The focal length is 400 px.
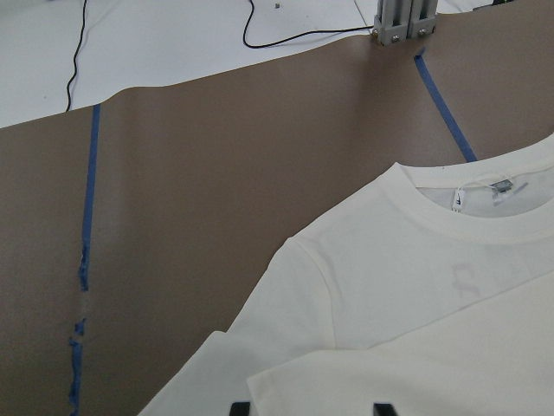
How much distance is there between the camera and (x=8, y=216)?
44.8 centimetres

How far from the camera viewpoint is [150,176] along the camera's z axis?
445 millimetres

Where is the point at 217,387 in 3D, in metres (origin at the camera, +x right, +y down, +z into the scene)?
(-0.048, 0.143, 0.317)

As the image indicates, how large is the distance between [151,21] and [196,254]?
591 millimetres

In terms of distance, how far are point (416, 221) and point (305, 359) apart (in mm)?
159

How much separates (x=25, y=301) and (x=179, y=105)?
0.891 feet

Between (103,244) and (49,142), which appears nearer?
(103,244)

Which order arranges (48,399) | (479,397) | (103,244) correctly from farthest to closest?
1. (103,244)
2. (48,399)
3. (479,397)

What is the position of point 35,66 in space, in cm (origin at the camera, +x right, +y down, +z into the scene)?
(-46.4, -26.9, 76.5)

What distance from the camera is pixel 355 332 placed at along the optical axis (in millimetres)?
325

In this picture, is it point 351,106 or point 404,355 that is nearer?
point 404,355

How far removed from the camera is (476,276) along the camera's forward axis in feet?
1.097

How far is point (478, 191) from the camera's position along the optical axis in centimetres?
37.3

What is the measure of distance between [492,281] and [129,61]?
2.240ft

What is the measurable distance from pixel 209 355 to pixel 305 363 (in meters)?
0.078

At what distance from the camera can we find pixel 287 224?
15.29 inches

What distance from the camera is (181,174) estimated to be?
0.439m

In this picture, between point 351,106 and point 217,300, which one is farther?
point 351,106

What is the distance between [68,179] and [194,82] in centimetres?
19.2

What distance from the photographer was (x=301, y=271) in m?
0.357

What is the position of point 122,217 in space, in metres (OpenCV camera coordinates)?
(-0.164, 0.012, 0.422)

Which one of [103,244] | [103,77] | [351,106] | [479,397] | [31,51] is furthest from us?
[31,51]

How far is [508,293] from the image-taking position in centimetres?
32.3
